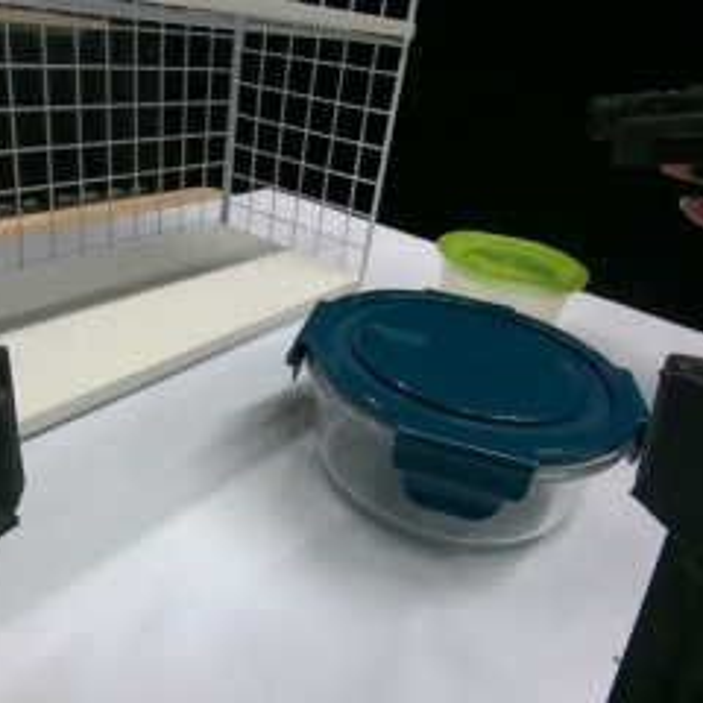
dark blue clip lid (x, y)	(467, 408)
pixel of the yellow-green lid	(511, 270)
